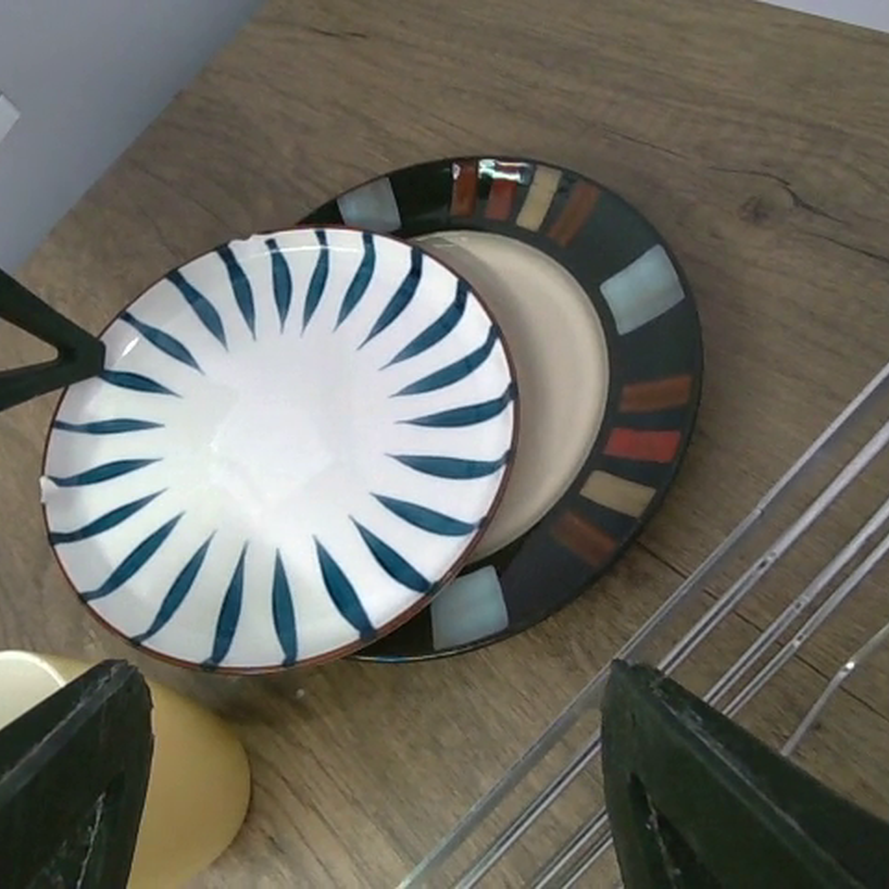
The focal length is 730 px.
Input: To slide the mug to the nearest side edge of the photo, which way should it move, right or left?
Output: left
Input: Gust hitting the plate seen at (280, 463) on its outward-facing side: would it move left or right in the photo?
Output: right
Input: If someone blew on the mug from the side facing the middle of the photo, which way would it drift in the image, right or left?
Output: left
